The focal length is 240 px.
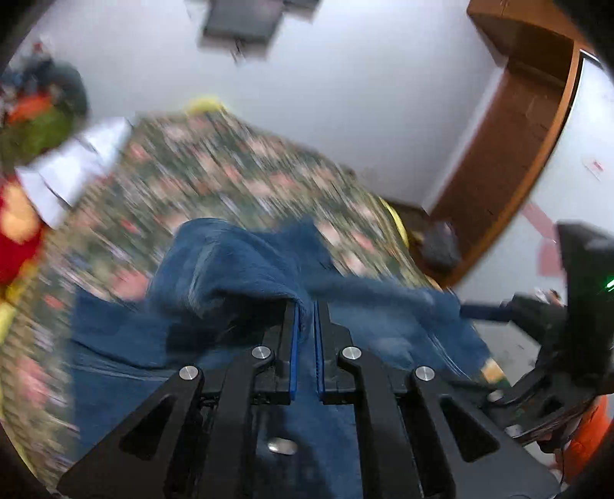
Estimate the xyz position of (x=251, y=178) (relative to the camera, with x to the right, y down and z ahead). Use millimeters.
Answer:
(-127, -156, 511)

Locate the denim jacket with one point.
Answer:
(230, 265)

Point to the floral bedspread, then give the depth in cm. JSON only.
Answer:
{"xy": [230, 169], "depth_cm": 57.4}

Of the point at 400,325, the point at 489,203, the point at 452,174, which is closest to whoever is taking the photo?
the point at 400,325

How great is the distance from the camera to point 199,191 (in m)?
0.45

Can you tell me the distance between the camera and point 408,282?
1.339 feet

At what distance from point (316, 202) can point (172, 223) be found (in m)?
0.29

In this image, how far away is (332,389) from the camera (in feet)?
0.21

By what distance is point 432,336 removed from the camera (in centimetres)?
30.4

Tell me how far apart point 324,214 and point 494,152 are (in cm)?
197.8

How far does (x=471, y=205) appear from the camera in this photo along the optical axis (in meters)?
1.72

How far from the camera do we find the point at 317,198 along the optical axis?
51.4 cm

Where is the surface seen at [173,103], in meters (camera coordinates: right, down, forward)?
(-0.795, -0.856, 1.038)

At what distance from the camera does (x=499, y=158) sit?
4.540 feet

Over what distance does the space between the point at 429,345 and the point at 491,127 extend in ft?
7.17

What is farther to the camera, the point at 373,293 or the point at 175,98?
the point at 175,98

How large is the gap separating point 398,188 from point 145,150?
6.704ft

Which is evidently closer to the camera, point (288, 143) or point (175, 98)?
point (288, 143)

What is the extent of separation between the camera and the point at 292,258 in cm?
34.4
